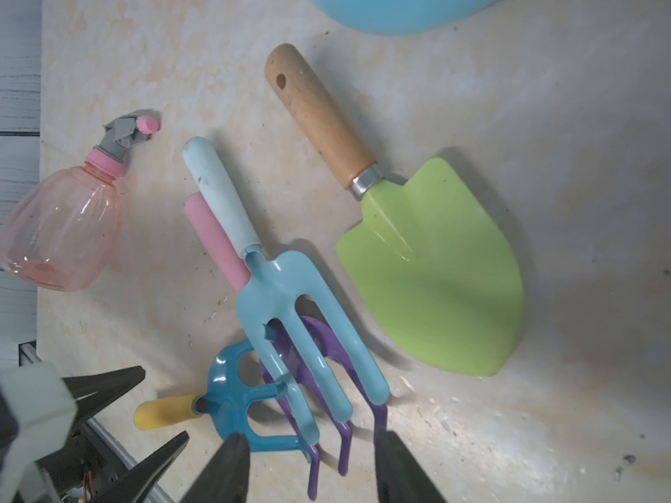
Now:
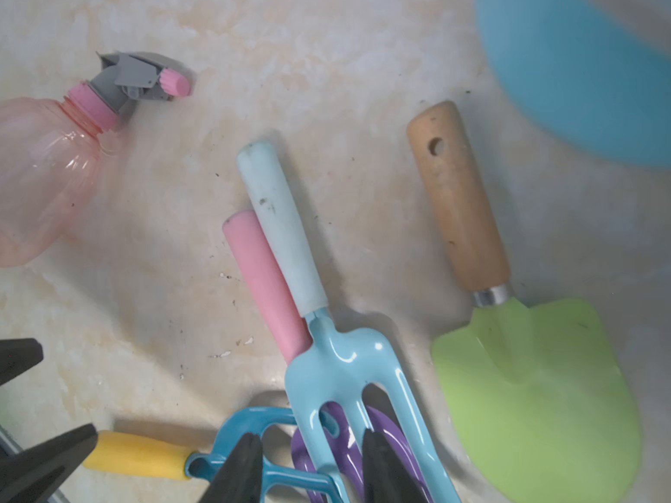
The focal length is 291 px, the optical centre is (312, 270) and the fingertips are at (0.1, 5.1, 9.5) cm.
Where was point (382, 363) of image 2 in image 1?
[306, 276]
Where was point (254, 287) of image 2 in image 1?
[210, 249]
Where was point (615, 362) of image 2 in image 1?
[479, 203]
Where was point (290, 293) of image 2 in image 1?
[230, 241]
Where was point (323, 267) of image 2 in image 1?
[258, 218]
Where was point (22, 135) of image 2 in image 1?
[61, 193]
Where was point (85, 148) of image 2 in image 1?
[106, 193]
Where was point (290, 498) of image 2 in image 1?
[273, 419]
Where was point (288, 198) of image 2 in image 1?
[220, 172]
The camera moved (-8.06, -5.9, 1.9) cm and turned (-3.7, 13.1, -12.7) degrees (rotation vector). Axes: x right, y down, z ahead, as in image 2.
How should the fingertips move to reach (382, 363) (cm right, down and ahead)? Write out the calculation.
Same point in image 1: (306, 276)
Lens distortion: small
Corrected for the turn = (306, 276) rotated by (3.7, -13.1, 12.7) degrees = (239, 248)
Disparity in x = 239 - 382 = -143 px
Pixels from centre = 239 - 312 = -73 px
Depth = (focal length · move right - pixels from centre · move ahead) / disparity = (291 · (-8.06) - (-73) · 1.9) / (-143) = (-2345.46 - (-138.7)) / (-143) = -2206.76 / (-143) = 15.4 cm
Right of the camera ≈ 3.7 cm
Down from the camera ≈ 4.6 cm
Offset = (right, down, depth) - fingertips = (3.7, 4.6, 15.4) - (0.1, 5.1, 9.5) = (3.6, -0.5, 5.9) cm
Between the fingers? no
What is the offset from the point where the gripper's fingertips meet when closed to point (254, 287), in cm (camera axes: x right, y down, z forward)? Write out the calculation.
Same point in image 1: (210, 249)
Lens distortion: small
Corrected for the turn = (210, 249) rotated by (3.7, -13.1, 12.7) degrees = (137, 194)
Disparity in x = 137 - 254 = -117 px
Pixels from centre = 137 - 312 = -175 px
Depth = (focal length · move right - pixels from centre · move ahead) / disparity = (291 · (-8.06) - (-175) · 1.9) / (-117) = (-2345.46 - (-332.5)) / (-117) = -2012.96 / (-117) = 17.2 cm
Right of the camera = (x - centre x) · depth / focal length = (254 - 312) · 17.2 / 291 = -3.4 cm
Down from the camera = (y - centre y) · depth / focal length = (287 - 270) · 17.2 / 291 = 1.0 cm
Offset = (right, down, depth) - fingertips = (-3.4, 1.0, 17.2) - (0.1, 5.1, 9.5) = (-3.5, -4.1, 7.7) cm
Between the fingers? no
